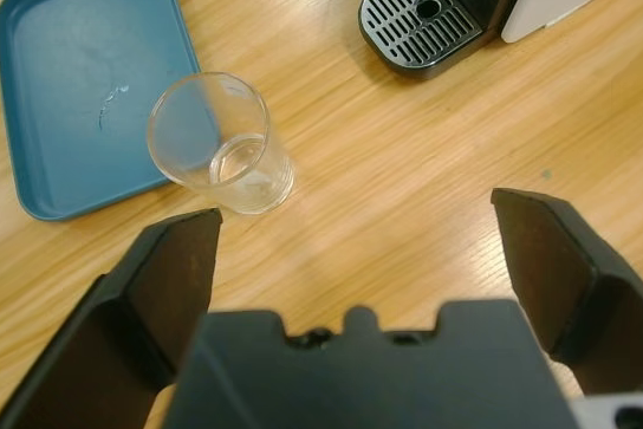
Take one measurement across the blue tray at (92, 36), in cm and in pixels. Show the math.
Physical span ≈ 17.0 cm
Edges: (5, 110), (192, 49)
Span in the image = sqrt((192 - 5)^2 + (110 - 49)^2) = 197 px
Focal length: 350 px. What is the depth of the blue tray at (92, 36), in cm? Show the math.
Distance = focal length * physical span / span in the image = 350 * 17.0 / 197 = 30.2 cm
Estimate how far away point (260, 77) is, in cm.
30.0
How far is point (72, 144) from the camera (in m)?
0.294
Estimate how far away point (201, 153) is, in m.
0.272
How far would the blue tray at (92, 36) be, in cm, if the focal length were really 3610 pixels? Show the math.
Distance = focal length * physical span / span in the image = 3610 * 17.0 / 197 = 311.5 cm
